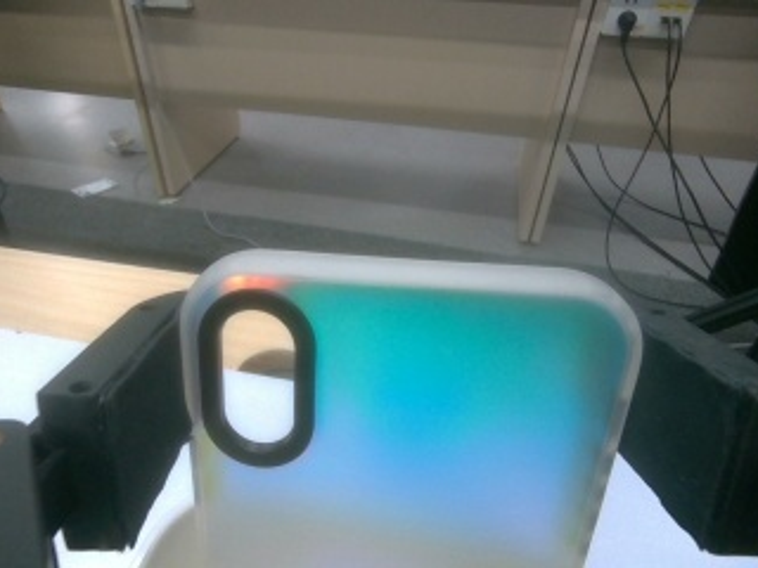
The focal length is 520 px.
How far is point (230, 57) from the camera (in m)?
1.427
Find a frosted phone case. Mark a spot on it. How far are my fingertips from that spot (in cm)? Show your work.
Where the fingertips would meet: at (386, 314), depth ≈ 11.2 cm
Frosted phone case: at (441, 467), depth ≈ 8.5 cm
Ahead = object depth − fingertip depth = 8.5 − 11.2 = -2.7 cm
Right of the fingertips ≈ 0.7 cm
Down from the fingertips ≈ 2.4 cm
Straight-line distance = √(ahead² + right² + down²) = √((-2.7)² + 0.7² + 2.4²) = 3.7 cm
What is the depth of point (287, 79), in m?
1.437
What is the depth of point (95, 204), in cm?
170.6
